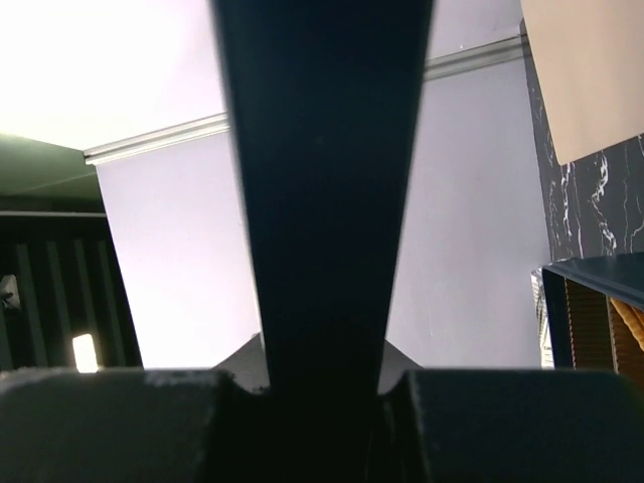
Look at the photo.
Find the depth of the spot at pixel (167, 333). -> 92.1 cm
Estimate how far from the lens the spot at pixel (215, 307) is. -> 88.0 cm
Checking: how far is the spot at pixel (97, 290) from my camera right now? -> 257.8 cm
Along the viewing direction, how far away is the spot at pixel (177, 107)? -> 73.8 cm
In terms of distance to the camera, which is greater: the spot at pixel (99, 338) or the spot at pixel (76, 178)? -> the spot at pixel (99, 338)
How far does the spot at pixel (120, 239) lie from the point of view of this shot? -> 92.6 cm
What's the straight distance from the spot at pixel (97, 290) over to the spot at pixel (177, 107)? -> 228.2 cm
